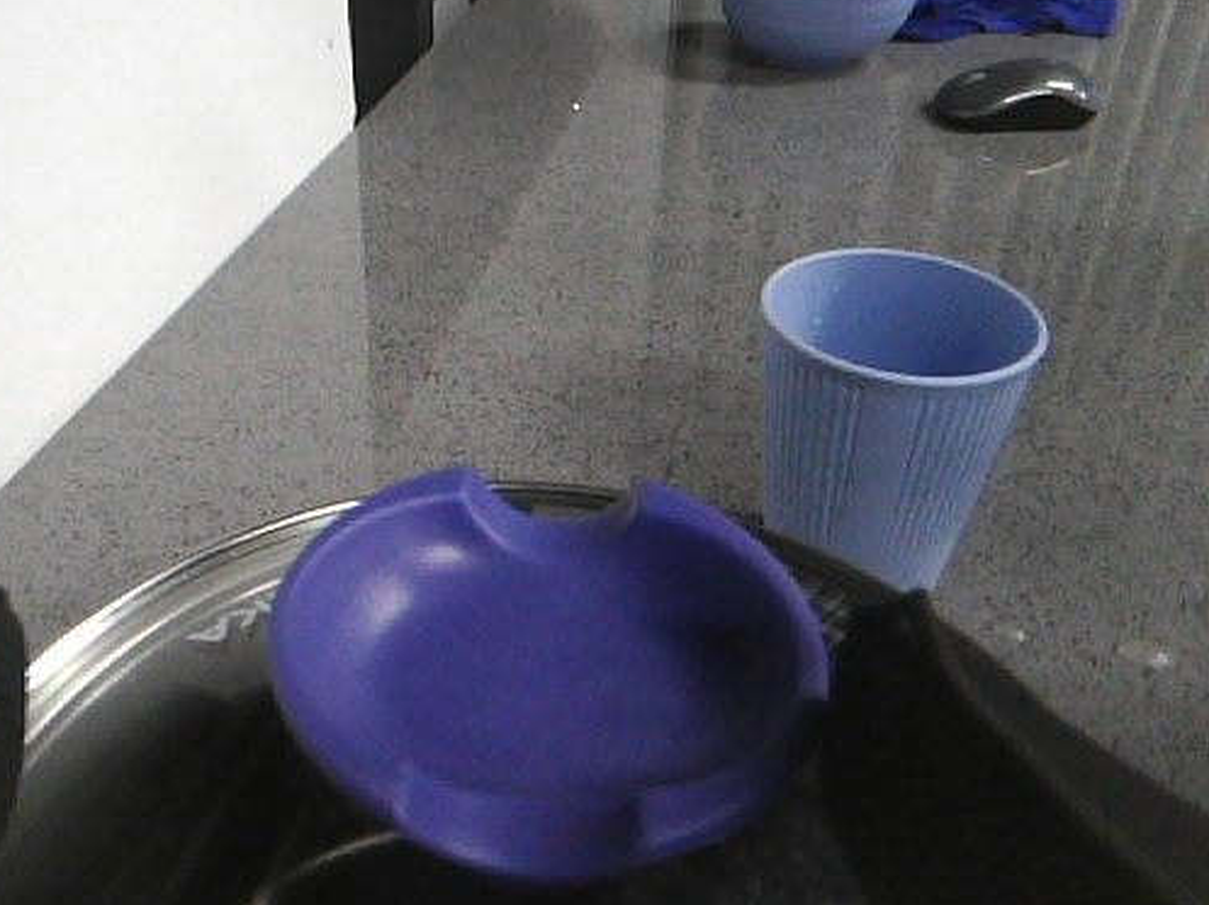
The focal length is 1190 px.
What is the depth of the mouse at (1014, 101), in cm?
75.4
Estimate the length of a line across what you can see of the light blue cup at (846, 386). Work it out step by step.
Real size ≈ 7.5 cm
Edge pixels: (765, 349), (995, 454)
Size in pixels = sqrt((995 - 765)^2 + (454 - 349)^2) = 253 px
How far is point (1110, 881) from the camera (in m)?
0.069
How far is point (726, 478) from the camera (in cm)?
46.3
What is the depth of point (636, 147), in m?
0.746
